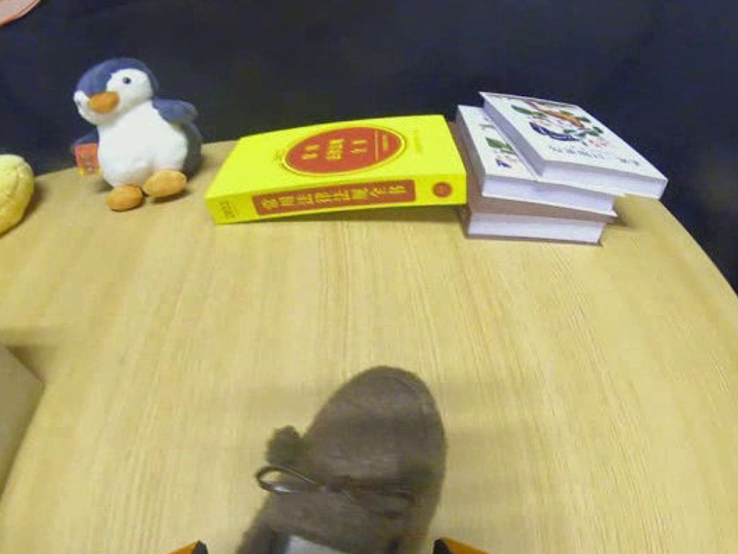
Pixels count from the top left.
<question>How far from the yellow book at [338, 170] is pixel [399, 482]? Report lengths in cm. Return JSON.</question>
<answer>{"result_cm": 35.1}</answer>
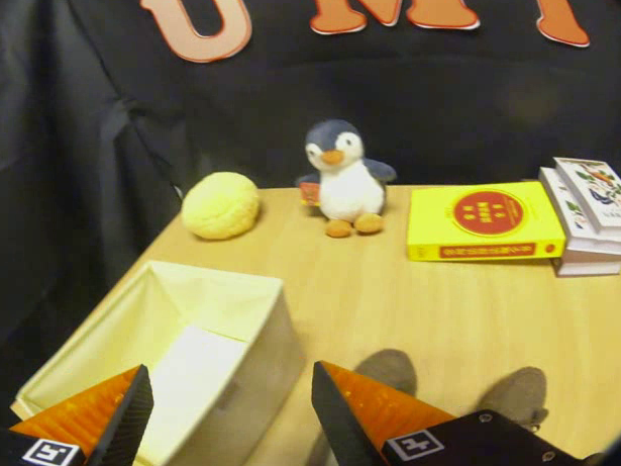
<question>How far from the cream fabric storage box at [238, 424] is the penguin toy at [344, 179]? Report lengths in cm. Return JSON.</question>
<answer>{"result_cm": 46.3}</answer>
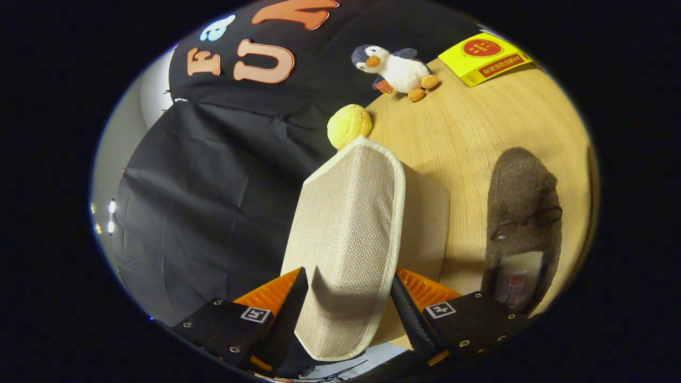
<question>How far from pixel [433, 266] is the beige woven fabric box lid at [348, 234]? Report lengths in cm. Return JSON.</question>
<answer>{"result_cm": 14.5}</answer>
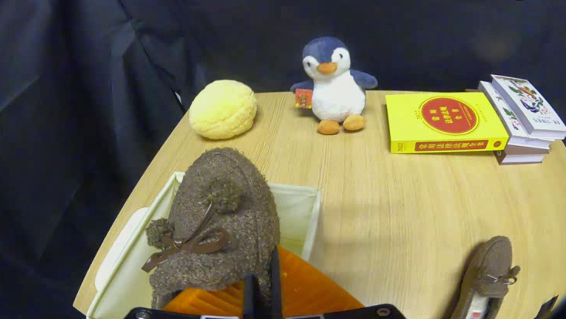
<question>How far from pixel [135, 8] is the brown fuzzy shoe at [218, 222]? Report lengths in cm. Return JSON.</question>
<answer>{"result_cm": 95.2}</answer>
